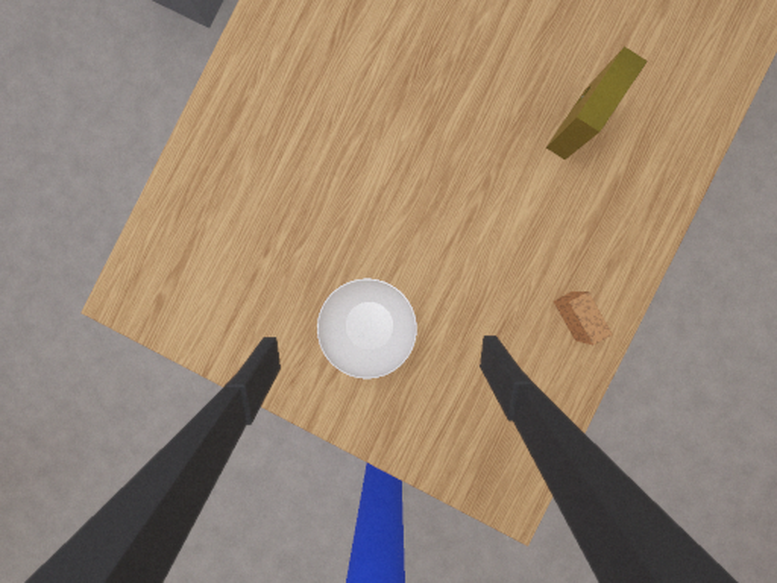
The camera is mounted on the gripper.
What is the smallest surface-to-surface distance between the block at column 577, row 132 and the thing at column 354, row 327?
24.9 centimetres

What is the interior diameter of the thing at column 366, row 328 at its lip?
10.8 centimetres

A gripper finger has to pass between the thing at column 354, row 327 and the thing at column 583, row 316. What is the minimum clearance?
16.9 centimetres

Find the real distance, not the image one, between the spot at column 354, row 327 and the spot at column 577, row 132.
32.5 centimetres

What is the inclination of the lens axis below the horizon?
88°

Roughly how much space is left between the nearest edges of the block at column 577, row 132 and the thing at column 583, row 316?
16.0 centimetres

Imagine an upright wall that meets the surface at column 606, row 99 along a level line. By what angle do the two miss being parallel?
90°

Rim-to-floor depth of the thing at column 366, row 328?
3.4 centimetres

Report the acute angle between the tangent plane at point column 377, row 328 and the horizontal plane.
0°

